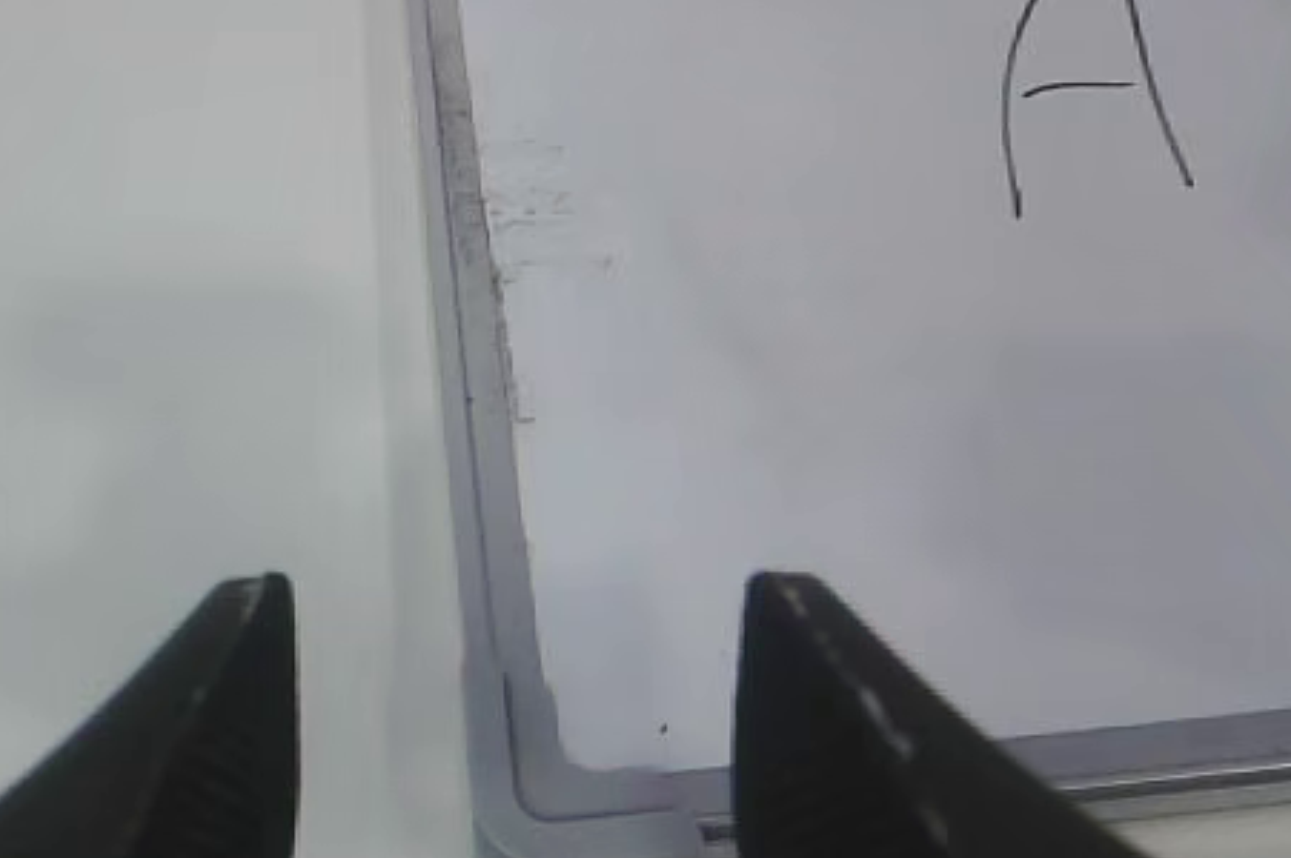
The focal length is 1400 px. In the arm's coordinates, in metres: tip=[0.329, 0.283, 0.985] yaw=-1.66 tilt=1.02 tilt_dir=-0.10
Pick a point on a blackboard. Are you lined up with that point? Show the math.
Blackboard: at (777, 381)
Going straight down, the gripper lands: below the image
Error right in the image ≈ 0.076 m
Error up in the image ≈ 0.163 m
Image right, in the arm's axes = (cos(yaw), sin(yaw)) = (cos(-1.66), sin(-1.66)) = (-0.089, -0.996)
Image up, in the arm's axes = (-sin(yaw), cos(yaw)) = (0.996, -0.089)
Move = error right · image right + error up · image up = 0.076 · (-0.089, -0.996) + 0.163 · (0.996, -0.089) = (0.156, -0.090) m
New position = tip + move = (0.329, 0.283) + (0.156, -0.090) = (0.485, 0.193) m
Distance to move = √(0.156² + (-0.090)²) = 0.180 m
Lined up (within 0.02 m)? 0.180 ≥ 0.02, so no
